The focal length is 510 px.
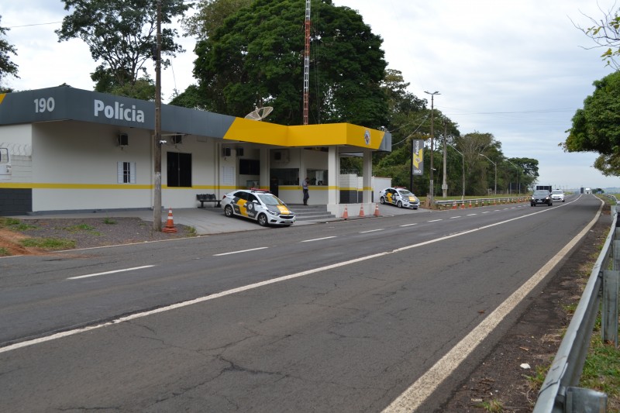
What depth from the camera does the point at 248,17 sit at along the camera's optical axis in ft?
143

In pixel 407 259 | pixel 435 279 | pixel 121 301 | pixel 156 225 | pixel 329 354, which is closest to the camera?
pixel 329 354

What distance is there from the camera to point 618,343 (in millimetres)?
5336

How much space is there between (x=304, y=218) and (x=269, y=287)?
19.4 metres

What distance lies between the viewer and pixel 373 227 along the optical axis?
2273 cm

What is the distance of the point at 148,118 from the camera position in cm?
2227

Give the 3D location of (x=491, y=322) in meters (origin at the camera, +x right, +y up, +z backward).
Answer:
(2.37, -1.51, -6.58)

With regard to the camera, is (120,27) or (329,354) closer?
(329,354)

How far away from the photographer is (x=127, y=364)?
4828 mm

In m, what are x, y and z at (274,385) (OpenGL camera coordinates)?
(-0.31, -1.56, -4.40)

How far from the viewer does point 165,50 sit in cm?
4553

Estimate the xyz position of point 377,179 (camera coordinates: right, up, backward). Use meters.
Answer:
(6.02, 2.41, -44.84)

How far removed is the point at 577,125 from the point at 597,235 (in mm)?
19356

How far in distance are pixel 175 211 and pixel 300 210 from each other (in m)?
7.29

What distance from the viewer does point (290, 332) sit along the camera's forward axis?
601 cm

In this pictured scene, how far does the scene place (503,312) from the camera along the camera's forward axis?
7.11m

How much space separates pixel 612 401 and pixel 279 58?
39.0m

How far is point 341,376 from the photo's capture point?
4.64 metres

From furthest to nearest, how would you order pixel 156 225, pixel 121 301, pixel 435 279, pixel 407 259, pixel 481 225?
1. pixel 481 225
2. pixel 156 225
3. pixel 407 259
4. pixel 435 279
5. pixel 121 301

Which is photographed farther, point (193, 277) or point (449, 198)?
point (449, 198)

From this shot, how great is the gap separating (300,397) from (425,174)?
75808 mm

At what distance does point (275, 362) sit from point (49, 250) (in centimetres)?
1161
